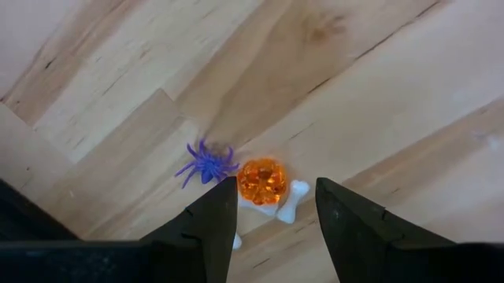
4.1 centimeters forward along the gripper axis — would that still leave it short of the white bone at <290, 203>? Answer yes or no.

no

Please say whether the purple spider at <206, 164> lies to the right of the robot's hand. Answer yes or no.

no

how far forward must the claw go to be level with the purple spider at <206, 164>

approximately 1.9 centimeters

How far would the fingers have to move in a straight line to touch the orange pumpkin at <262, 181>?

approximately 1.4 centimeters

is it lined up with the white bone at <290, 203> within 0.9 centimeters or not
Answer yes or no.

no

